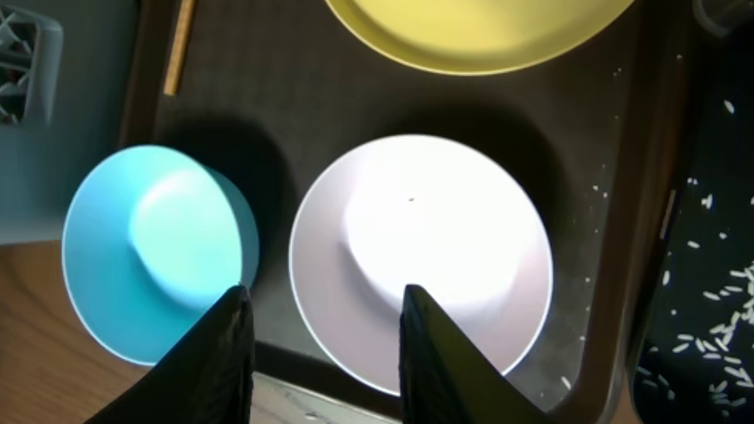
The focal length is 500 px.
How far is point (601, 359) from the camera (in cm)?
24.1
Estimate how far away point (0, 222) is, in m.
0.275
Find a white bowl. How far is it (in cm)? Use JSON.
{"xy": [419, 215], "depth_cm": 27.2}
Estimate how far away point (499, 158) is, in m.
0.263
